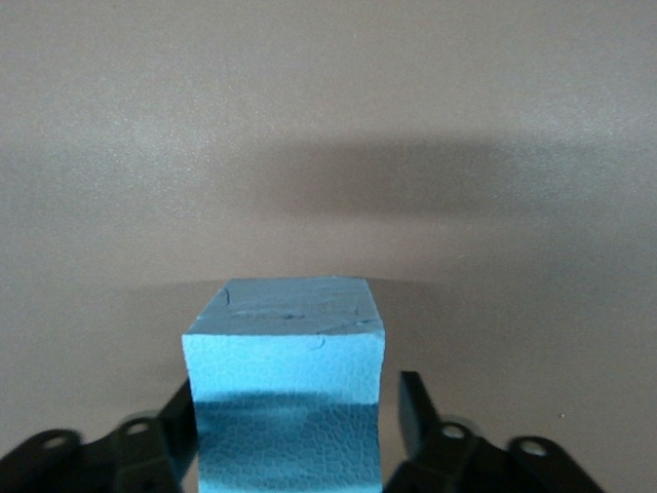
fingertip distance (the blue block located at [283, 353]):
0.065 metres
